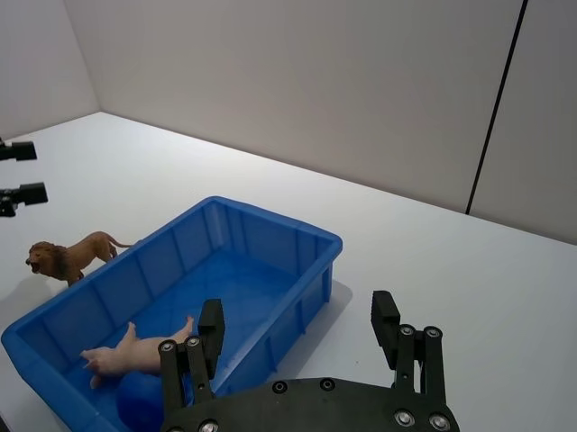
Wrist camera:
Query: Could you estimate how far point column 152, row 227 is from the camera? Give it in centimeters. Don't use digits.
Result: Fifty-one centimetres.
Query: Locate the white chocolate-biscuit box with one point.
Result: Not in this picture.
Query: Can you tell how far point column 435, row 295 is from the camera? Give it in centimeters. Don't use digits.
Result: Thirty-seven centimetres.
